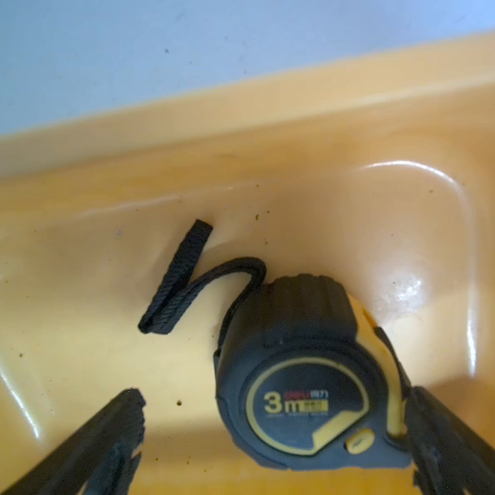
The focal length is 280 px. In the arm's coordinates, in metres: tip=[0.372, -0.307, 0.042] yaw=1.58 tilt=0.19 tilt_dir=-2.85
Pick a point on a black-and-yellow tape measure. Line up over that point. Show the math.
Black-and-yellow tape measure: at (319, 401)
Going straight down, the gripper lands at: (275, 401)
Error right in the picture ~ 0.014 m
Error up in the picture ~ 0.009 m
Picture right, in the arm's axes = (cos(yaw), sin(yaw)) = (cos(1.58), sin(1.58)) = (-0.009, 1.000)
Picture up, in the arm's axes = (-sin(yaw), cos(yaw)) = (-1.000, -0.009)
Move = error right * picture right + error up * picture up = 0.014 * (-0.009, 1.000) + 0.009 * (-1.000, -0.009) = (-0.009, 0.014) m
New position = tip + move = (0.372, -0.307) + (-0.009, 0.014) = (0.363, -0.293) m
Distance to move = sqrt((-0.009)**2 + 0.014**2) = 0.017 m
Lined up to begin with (within 0.02 m)? 0.017 < 0.02, so yes
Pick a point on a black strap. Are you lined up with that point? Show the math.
Black strap: at (176, 294)
Going straight down, the gripper lands at: (275, 401)
Error right in the picture ~ -0.042 m
Error up in the picture ~ 0.025 m
Picture right, in the arm's axes = (cos(yaw), sin(yaw)) = (cos(1.58), sin(1.58)) = (-0.009, 1.000)
Picture up, in the arm's axes = (-sin(yaw), cos(yaw)) = (-1.000, -0.009)
Move = error right * picture right + error up * picture up = -0.042 * (-0.009, 1.000) + 0.025 * (-1.000, -0.009) = (-0.025, -0.042) m
New position = tip + move = (0.372, -0.307) + (-0.025, -0.042) = (0.347, -0.349) m
Distance to move = sqrt((-0.025)**2 + (-0.042)**2) = 0.049 m
Lined up (within 0.02 m)? 0.049 >= 0.02, so no
